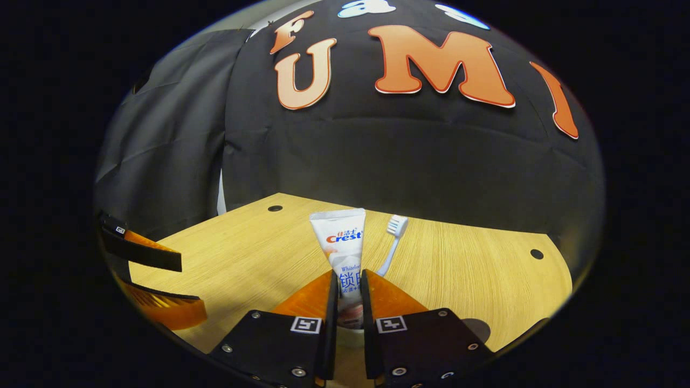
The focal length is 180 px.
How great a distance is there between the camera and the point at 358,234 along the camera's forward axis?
129mm

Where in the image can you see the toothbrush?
(393, 242)

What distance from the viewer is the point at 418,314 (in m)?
0.067

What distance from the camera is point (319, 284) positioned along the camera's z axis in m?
0.119

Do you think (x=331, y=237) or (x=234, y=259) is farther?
(x=234, y=259)

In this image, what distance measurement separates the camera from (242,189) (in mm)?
735

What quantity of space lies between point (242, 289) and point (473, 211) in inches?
22.16

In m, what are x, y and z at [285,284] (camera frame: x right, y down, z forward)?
(-0.096, 0.154, 0.237)

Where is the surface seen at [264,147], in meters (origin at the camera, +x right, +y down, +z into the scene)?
(-0.344, -0.254, 0.654)

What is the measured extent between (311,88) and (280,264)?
57.3cm

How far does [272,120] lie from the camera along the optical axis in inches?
23.04

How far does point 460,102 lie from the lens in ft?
0.926

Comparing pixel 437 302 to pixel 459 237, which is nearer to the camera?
pixel 437 302

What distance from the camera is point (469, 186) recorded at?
36.7 centimetres

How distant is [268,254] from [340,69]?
58.9cm

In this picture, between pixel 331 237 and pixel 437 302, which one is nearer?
pixel 331 237

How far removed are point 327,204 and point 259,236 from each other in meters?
0.273

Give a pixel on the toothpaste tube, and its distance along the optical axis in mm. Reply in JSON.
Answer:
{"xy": [343, 248], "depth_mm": 128}

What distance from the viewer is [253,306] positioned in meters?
0.178
